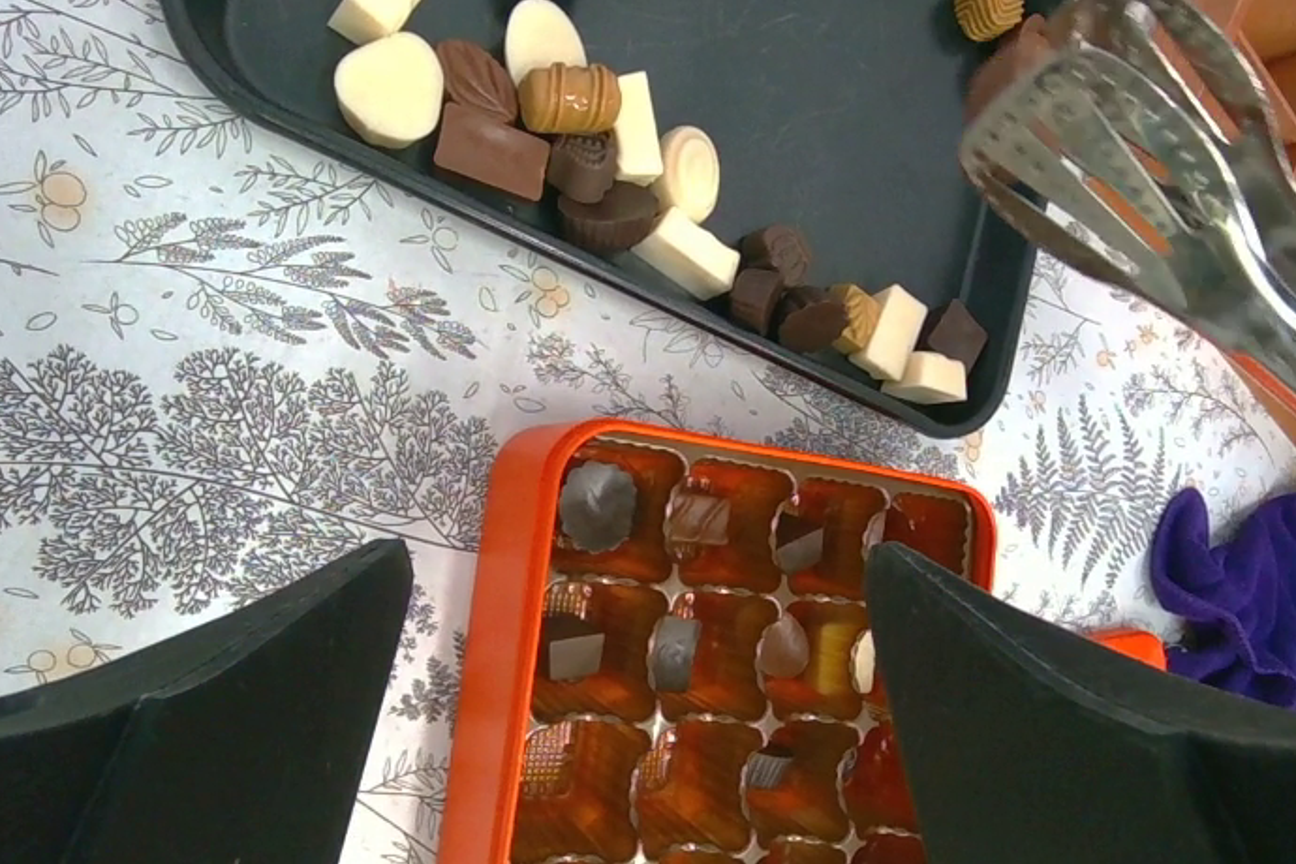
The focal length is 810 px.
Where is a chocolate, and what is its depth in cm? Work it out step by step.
Pixel: (489, 151)
Edges: (441, 132), (543, 170)
Span in pixels = sqrt((543 - 441)^2 + (170 - 132)^2) = 109 px
Actual span: about 3.4 cm
Distance from the camera = focal length * actual span / span in pixels = 810 * 3.4 / 109 = 25.3 cm
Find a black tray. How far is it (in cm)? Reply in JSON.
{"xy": [819, 79], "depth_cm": 34.2}
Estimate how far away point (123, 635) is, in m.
0.23
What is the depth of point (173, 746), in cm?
7.6
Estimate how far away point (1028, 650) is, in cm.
9.3
